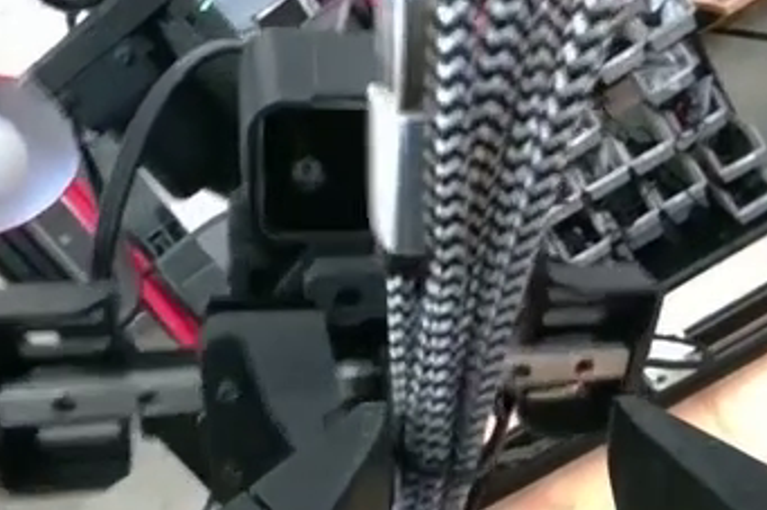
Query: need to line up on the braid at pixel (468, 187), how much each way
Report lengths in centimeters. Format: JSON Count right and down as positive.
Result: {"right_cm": -0.6, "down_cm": -3.9}
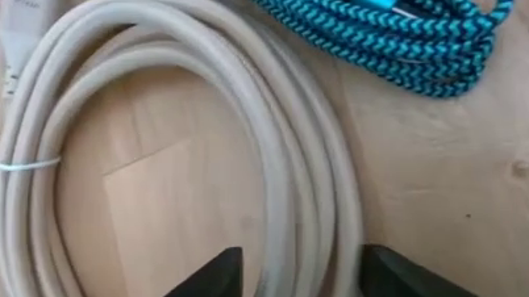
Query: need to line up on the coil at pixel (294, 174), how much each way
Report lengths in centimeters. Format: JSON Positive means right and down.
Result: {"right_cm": -0.3, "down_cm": -2.2}
